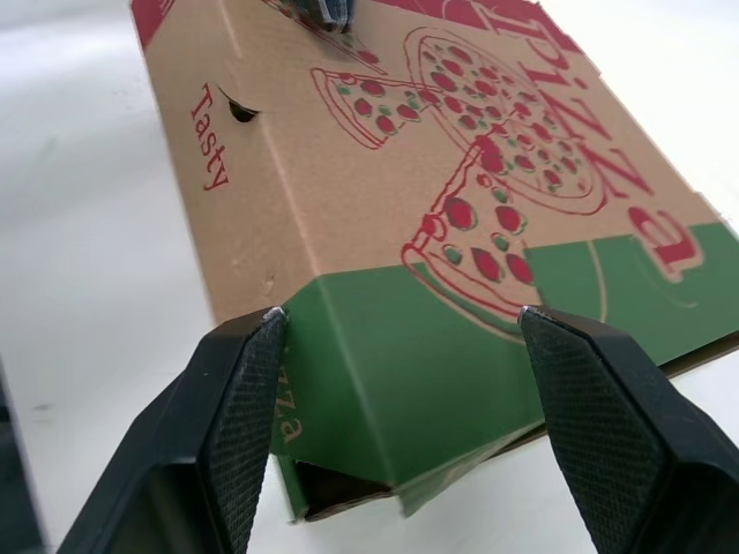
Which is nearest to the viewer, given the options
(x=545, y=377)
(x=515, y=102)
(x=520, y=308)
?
(x=545, y=377)

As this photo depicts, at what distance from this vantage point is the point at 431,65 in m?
0.174

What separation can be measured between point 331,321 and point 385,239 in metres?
0.029

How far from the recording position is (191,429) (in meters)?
0.060

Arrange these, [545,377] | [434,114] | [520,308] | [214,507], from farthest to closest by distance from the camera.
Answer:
[434,114]
[520,308]
[545,377]
[214,507]

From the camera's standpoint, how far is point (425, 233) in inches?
4.82

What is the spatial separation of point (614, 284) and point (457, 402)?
8.4cm

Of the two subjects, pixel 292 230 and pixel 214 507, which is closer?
pixel 214 507

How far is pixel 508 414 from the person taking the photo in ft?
0.334

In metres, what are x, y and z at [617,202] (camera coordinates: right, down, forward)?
(0.098, -0.031, 0.180)

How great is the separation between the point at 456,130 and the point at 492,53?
0.075m

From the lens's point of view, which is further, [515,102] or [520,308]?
[515,102]

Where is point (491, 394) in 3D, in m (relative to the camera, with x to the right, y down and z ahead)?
(0.027, 0.026, 0.103)

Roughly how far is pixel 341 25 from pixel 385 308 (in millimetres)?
95

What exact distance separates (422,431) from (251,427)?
0.112 feet

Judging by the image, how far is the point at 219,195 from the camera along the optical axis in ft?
0.447

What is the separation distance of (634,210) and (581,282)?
0.065 m

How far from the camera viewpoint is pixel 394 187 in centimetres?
12.7

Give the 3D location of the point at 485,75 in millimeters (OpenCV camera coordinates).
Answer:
(48, -86, 190)

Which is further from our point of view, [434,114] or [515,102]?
[515,102]

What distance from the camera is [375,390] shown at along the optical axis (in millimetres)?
91

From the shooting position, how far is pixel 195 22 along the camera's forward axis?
0.142 meters

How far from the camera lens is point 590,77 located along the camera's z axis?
0.241 m
